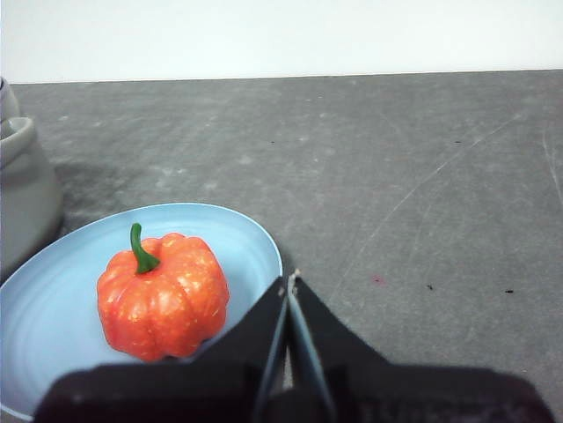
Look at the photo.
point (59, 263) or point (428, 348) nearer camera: point (428, 348)
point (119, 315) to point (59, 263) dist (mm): 132
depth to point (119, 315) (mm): 219
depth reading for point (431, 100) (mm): 583
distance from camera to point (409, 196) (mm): 380
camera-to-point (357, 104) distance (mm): 593
